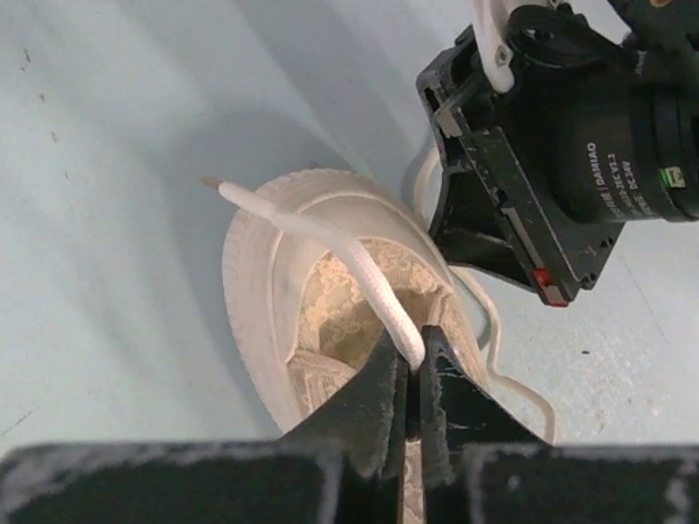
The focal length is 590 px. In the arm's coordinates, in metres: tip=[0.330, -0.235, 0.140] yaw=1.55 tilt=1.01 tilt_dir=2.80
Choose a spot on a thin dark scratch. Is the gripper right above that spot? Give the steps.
Thin dark scratch: at (11, 428)
Spot straight below the gripper: (318, 320)
Error right in the image ≈ -0.105 m
Error up in the image ≈ -0.040 m
Image right, in the arm's axes = (cos(yaw), sin(yaw)) = (cos(1.55), sin(1.55)) = (0.021, 1.000)
Image up, in the arm's axes = (-sin(yaw), cos(yaw)) = (-1.000, 0.021)
Move = error right · image right + error up · image up = -0.105 · (0.021, 1.000) + (-0.040) · (-1.000, 0.021) = (0.038, -0.106) m
Goal = tip + move = (0.330, -0.235) + (0.038, -0.106) = (0.368, -0.341) m
Length of the move = √(0.038² + (-0.106)²) = 0.113 m
Lined up (within 0.02 m)? 0.113 ≥ 0.02, so no
